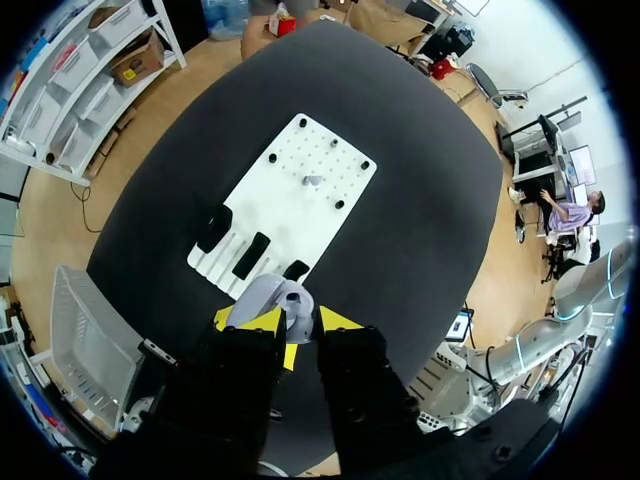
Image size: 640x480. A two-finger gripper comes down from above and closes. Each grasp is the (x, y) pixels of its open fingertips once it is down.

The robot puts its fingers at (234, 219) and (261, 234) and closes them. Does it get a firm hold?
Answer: No

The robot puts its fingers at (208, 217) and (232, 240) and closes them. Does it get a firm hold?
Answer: Yes

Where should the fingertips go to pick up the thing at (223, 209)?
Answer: [[206, 220], [232, 241]]

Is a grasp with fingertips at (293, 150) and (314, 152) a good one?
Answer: No

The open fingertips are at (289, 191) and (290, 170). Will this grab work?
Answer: No

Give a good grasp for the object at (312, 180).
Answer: [[309, 196], [312, 173]]

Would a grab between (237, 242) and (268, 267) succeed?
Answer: Yes

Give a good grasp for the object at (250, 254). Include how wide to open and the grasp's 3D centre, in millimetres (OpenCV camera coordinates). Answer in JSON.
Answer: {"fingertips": [[240, 246], [265, 265]], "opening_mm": 42, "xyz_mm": [-74, 31, 280]}

